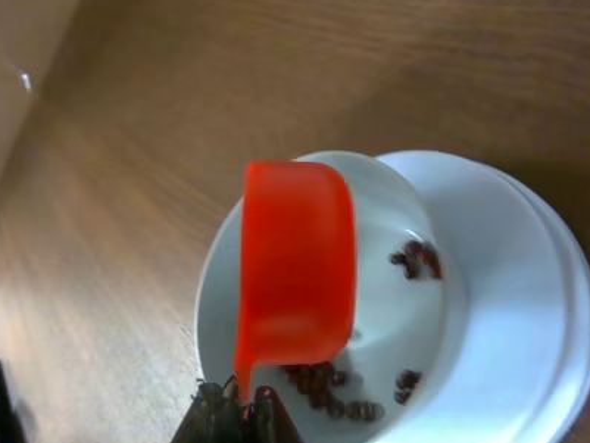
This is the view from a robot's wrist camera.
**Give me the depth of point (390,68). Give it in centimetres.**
30.7 centimetres.

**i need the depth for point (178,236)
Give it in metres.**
0.402 metres.

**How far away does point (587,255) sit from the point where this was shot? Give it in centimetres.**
20.8 centimetres.

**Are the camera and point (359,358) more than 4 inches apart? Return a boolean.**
True

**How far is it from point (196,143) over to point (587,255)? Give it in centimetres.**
31.3 centimetres.

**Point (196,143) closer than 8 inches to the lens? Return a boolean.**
False

